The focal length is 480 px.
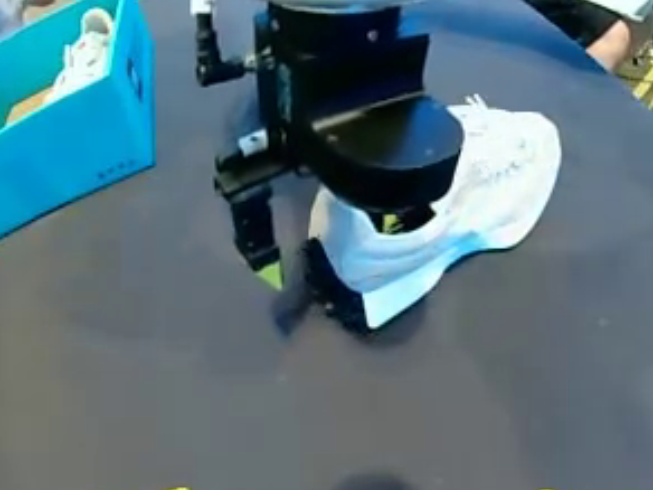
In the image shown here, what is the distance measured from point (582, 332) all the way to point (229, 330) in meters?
0.308

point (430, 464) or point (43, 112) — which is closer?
point (430, 464)

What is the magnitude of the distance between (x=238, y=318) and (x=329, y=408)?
11.6 centimetres

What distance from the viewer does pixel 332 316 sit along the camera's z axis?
15.65 inches

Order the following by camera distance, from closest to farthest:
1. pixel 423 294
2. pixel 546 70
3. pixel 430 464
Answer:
pixel 430 464 < pixel 423 294 < pixel 546 70

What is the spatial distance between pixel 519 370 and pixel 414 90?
0.242 metres

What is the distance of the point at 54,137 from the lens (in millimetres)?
460

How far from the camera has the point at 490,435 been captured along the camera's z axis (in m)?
0.321

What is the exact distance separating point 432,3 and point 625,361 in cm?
65.3

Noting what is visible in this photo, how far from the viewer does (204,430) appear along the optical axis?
35.0cm

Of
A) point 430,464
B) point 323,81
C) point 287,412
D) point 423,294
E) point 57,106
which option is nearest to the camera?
point 323,81

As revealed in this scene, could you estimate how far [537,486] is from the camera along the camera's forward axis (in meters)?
0.291

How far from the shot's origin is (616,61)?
114.1cm

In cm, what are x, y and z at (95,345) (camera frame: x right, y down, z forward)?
(-22.5, 8.9, 41.0)

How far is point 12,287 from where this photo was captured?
0.472m

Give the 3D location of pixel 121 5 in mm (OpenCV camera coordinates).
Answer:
(-291, -348, 567)

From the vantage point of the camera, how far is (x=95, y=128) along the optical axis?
475mm

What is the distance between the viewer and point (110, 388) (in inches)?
15.03

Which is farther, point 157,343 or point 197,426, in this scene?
point 157,343

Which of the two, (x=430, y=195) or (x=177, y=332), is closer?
(x=430, y=195)

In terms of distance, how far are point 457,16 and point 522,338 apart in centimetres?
56.7

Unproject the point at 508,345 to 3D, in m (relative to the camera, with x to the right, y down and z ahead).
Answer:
(0.149, 0.080, 0.362)

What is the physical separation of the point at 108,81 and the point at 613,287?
1.771 ft
